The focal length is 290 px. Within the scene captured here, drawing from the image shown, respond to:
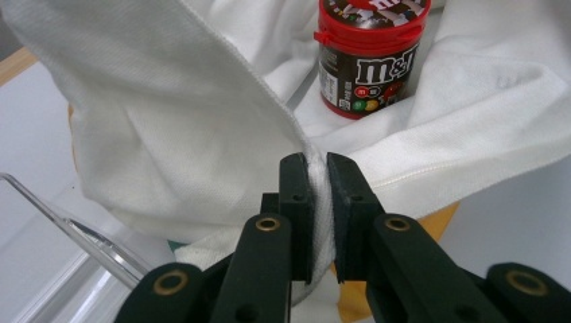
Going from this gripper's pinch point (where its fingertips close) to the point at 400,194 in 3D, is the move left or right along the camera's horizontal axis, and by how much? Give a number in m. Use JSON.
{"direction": "right", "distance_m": 0.032}

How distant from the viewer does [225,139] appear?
118mm

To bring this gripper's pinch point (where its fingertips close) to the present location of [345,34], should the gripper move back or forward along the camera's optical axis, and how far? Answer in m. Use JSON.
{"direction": "forward", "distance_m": 0.048}

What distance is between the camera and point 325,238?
8.8 cm

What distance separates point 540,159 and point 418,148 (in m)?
0.04

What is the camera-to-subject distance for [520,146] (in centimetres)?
11.2

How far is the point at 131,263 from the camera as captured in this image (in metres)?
0.17

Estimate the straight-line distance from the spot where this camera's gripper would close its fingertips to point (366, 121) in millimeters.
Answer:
91

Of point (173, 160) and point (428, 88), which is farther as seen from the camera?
point (428, 88)

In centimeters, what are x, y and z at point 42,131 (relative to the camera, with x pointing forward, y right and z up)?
(24.9, -20.9, 2.6)

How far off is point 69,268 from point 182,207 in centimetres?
11.0

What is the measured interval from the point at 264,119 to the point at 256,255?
6.1 cm

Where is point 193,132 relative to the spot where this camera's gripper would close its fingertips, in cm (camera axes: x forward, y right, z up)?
(0.2, -4.6, 1.9)

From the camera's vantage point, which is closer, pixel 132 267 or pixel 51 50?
pixel 51 50

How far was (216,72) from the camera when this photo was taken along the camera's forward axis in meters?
0.10

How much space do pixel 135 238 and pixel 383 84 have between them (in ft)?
0.60

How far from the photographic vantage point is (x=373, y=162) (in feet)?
0.39

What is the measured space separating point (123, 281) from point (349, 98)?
0.592 feet

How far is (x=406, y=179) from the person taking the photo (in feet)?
0.35

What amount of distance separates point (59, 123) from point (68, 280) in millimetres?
147

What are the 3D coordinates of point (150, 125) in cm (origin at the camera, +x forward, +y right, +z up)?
(11.4, -5.3, 1.4)

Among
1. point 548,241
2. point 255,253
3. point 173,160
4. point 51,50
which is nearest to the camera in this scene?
point 255,253

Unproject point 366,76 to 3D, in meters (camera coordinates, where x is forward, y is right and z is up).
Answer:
(0.179, 0.049, 0.052)

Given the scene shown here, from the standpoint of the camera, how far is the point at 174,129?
0.12 meters

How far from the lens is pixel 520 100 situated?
120 mm

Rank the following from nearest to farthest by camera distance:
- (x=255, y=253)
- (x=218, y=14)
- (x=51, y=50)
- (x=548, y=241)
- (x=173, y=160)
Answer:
(x=255, y=253) → (x=51, y=50) → (x=173, y=160) → (x=548, y=241) → (x=218, y=14)

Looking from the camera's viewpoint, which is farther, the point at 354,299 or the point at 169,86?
the point at 354,299
